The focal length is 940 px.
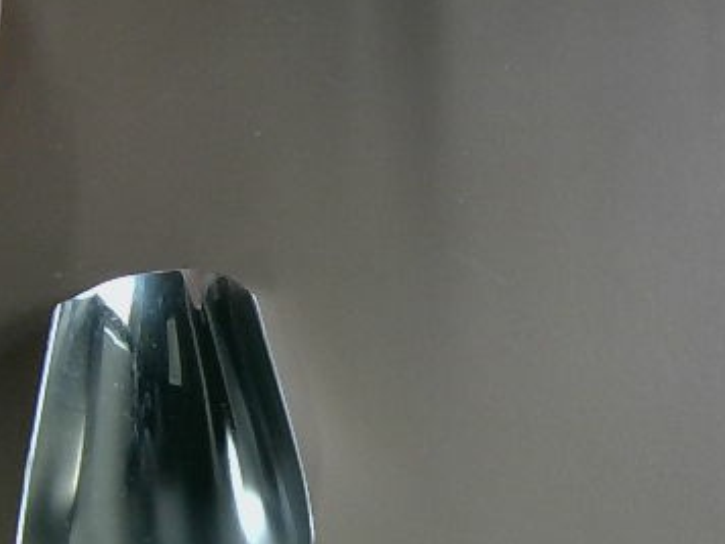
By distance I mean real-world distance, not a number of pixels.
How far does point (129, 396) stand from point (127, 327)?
2.4cm

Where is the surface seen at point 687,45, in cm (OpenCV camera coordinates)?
(12.4, -8.6, 35.5)

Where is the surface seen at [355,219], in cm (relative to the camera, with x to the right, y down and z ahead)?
(-0.2, -2.0, 35.7)

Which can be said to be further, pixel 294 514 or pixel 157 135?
pixel 157 135

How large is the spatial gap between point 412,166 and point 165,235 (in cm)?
9.4

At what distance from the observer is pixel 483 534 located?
0.35 m

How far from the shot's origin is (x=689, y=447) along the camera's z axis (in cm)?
34.4

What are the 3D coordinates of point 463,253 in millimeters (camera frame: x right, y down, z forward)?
(38, -7, 354)

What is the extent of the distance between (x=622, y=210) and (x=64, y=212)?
0.677 feet

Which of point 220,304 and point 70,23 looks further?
point 70,23

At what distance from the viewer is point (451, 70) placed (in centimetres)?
35.9

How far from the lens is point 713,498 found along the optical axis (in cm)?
34.3

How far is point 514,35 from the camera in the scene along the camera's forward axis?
1.176 ft

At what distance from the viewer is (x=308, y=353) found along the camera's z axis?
1.164ft

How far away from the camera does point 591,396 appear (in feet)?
1.14

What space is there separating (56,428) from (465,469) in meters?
0.14

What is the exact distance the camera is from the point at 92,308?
0.34 metres

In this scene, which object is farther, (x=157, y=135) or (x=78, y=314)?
(x=157, y=135)

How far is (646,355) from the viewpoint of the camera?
1.141ft

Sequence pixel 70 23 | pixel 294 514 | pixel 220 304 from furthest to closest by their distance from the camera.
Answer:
pixel 70 23 > pixel 220 304 > pixel 294 514

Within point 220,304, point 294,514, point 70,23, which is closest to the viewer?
point 294,514

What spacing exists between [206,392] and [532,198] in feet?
0.46
